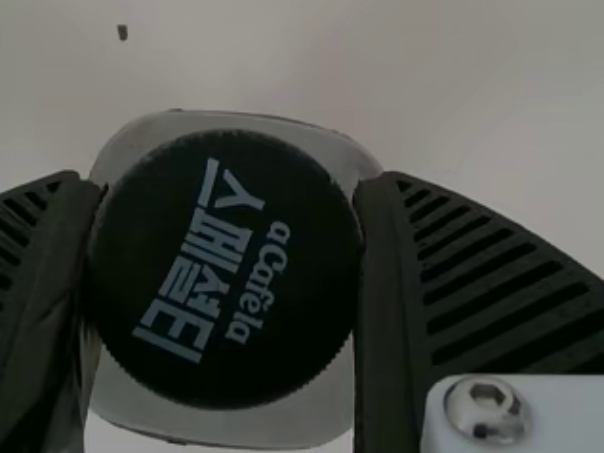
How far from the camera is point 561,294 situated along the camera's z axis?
0.093 meters

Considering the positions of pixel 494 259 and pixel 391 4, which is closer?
pixel 494 259

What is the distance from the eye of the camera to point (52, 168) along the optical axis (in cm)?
28.5

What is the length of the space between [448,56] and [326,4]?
5.4 centimetres

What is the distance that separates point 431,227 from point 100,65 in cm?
21.6

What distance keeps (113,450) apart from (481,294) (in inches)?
8.62

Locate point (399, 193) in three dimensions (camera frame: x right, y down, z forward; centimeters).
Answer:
(1.5, -0.5, 11.7)

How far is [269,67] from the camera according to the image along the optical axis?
29.5cm

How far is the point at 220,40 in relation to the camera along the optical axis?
0.294 metres

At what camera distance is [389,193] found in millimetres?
117

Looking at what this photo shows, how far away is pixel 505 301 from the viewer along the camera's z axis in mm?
92

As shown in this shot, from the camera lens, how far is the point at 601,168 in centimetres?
30.2

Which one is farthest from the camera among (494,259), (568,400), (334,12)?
(334,12)

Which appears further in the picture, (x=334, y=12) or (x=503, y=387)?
(x=334, y=12)

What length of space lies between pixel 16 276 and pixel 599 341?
0.232ft

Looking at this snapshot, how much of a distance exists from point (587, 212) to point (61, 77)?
0.216 metres

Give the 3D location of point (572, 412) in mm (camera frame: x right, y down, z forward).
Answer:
(24, 17, 71)

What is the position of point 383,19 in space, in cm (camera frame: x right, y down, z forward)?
(3.4, -8.5, 30.0)

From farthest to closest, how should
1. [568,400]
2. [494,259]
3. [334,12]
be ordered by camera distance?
[334,12] → [494,259] → [568,400]

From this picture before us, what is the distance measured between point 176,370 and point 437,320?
3.5cm

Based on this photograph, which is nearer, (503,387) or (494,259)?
(503,387)

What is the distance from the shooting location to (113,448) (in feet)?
0.916

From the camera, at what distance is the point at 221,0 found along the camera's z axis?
29.5 cm
